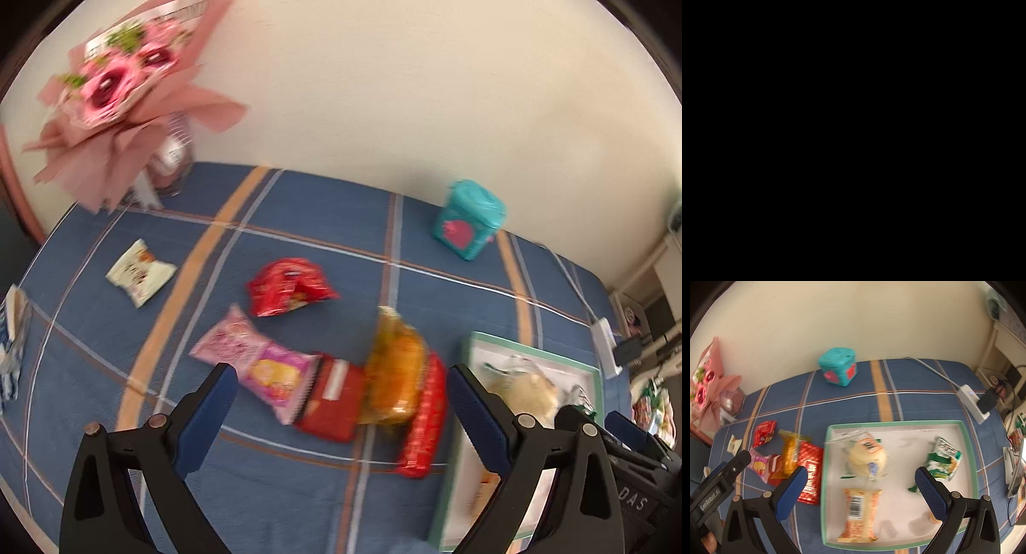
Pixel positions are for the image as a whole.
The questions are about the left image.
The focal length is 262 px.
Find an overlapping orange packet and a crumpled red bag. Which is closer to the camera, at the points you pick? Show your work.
Overlapping orange packet: at (395, 371), depth ≈ 20.5 cm
Crumpled red bag: at (289, 290), depth ≈ 23.2 cm
Depths: 20.5 < 23.2
Closer: overlapping orange packet
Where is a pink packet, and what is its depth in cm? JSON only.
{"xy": [255, 363], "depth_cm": 20.0}
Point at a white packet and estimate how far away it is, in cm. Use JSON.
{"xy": [140, 272], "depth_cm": 23.8}
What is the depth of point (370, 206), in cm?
37.0
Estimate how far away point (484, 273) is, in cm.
33.5
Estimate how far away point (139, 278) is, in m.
0.235
